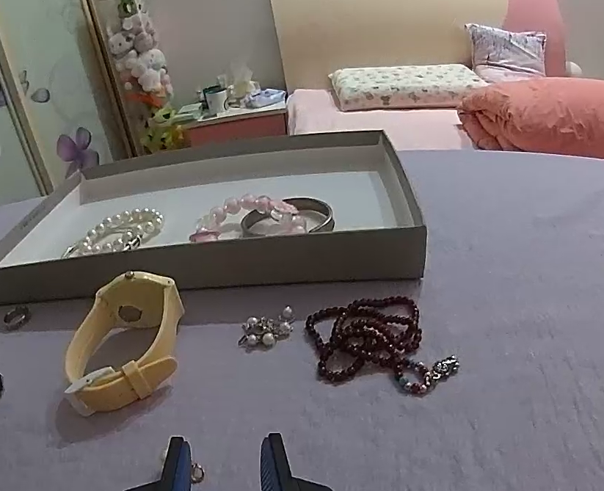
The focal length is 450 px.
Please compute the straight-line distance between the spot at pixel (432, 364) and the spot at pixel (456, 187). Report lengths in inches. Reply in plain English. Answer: approx 9in
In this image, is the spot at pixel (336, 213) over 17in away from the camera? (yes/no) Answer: No
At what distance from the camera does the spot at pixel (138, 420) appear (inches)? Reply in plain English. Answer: Its depth is about 7in.
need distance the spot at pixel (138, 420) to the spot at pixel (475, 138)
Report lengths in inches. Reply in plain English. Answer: I'd say 57in.
